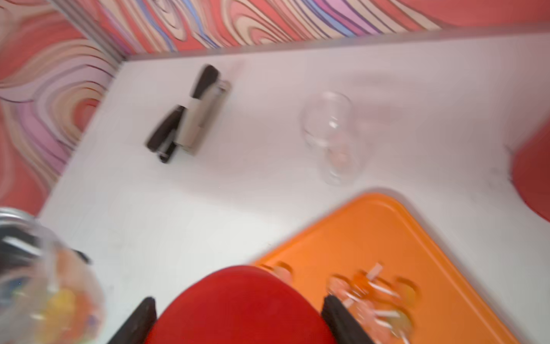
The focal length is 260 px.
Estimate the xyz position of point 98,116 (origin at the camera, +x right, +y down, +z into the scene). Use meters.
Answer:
(-0.470, -0.138, 0.628)

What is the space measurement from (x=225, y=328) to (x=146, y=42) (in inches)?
29.48

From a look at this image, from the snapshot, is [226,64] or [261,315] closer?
[261,315]

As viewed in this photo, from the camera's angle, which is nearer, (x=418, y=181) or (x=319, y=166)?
(x=418, y=181)

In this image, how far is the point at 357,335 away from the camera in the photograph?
77mm

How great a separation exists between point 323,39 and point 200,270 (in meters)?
0.427

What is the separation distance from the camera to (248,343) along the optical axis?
3.01 inches

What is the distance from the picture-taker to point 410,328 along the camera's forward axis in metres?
0.276

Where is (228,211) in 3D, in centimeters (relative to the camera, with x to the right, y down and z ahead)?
(-7.4, 5.6, 39.4)

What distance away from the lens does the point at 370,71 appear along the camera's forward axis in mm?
409

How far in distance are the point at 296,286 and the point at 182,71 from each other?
1.614 ft

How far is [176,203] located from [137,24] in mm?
457

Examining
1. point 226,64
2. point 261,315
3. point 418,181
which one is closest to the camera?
point 261,315

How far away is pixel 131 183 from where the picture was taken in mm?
489

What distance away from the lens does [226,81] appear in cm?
49.5

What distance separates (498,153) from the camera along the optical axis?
0.315 meters

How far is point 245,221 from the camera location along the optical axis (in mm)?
378

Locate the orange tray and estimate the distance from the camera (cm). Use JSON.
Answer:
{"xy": [441, 295], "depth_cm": 28.0}
